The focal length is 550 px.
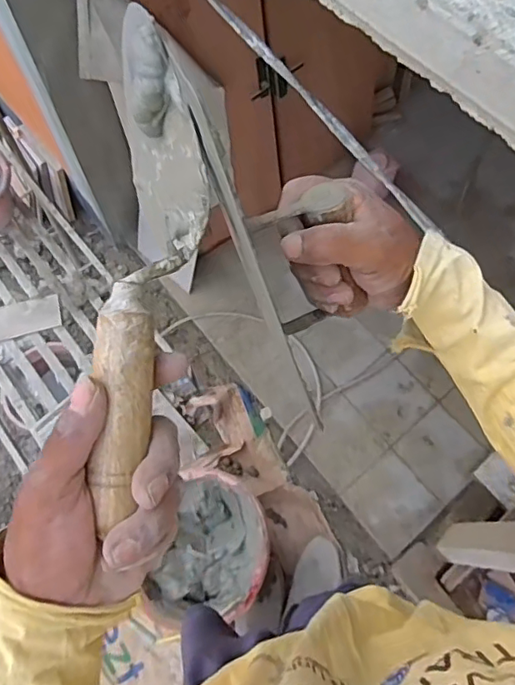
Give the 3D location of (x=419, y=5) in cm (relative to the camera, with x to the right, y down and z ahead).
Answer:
(11.5, -24.1, 36.4)

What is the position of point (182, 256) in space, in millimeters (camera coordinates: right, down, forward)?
(-45, -53, 317)

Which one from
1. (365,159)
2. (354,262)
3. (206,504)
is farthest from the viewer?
(206,504)

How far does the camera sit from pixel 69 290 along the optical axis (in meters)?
1.552

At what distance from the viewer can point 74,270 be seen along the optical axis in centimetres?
155.8

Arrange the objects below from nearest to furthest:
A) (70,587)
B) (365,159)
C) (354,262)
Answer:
1. (70,587)
2. (354,262)
3. (365,159)

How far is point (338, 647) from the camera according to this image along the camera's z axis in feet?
1.384

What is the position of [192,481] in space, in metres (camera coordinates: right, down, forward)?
(-0.141, 0.278, 1.190)

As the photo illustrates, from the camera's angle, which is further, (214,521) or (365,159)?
(214,521)

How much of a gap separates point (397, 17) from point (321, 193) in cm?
16.5

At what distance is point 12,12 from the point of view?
171.0 centimetres

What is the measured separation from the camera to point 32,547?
0.275 metres

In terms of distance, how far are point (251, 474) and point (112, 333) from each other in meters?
1.119

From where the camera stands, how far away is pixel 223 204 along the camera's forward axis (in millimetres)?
2830

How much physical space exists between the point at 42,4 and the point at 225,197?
129.7 cm

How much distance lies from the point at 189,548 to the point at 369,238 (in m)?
1.024

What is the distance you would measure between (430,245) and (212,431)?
1085 mm

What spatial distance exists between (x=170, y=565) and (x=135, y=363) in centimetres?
100.5

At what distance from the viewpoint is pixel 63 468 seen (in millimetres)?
277

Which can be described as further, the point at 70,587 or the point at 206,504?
the point at 206,504

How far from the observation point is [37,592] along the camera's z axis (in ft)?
0.928

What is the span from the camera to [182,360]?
0.318 m

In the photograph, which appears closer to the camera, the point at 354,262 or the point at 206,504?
the point at 354,262
